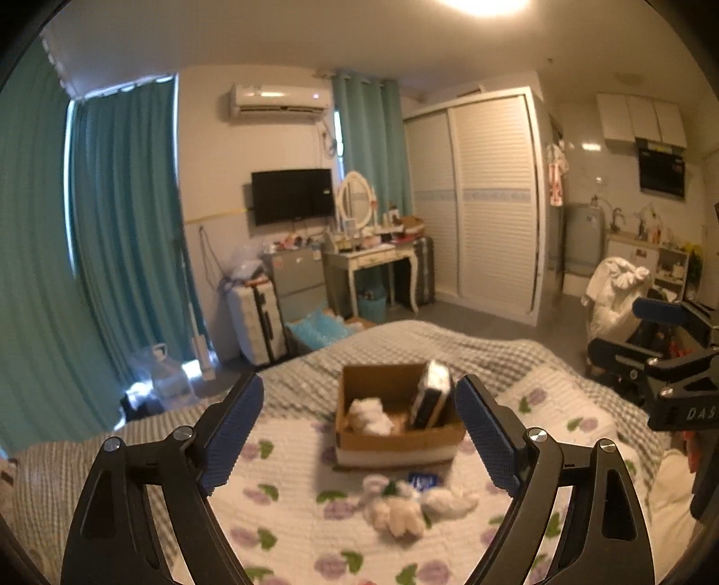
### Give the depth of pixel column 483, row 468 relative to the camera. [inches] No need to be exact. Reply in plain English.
The depth of pixel column 483, row 468 is 16in.

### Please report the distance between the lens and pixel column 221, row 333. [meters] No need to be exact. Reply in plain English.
The camera is separated from pixel column 221, row 333 by 2.03m.

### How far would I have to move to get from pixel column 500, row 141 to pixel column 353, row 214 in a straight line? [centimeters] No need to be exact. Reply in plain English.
The distance separating pixel column 500, row 141 and pixel column 353, row 214 is roughly 150cm.

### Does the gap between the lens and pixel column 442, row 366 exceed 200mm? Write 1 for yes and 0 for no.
1

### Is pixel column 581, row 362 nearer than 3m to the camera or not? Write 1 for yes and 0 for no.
1

